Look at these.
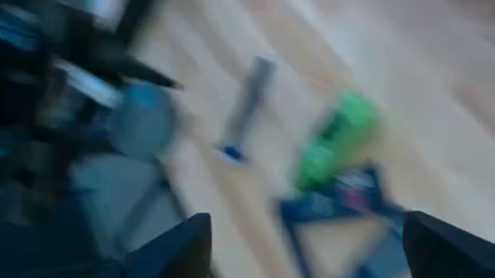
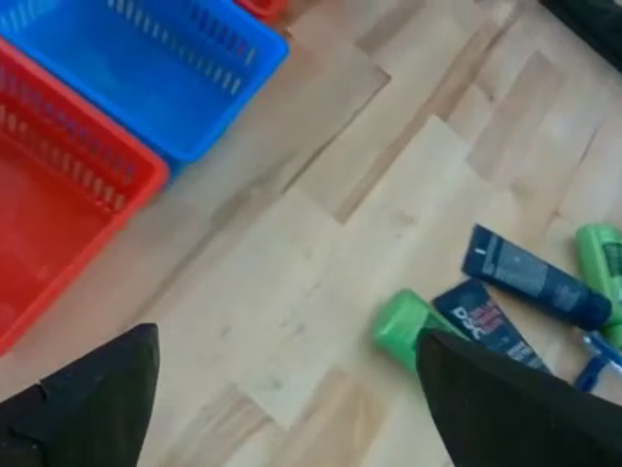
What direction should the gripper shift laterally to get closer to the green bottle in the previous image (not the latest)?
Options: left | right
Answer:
right
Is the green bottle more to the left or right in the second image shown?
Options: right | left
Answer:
right
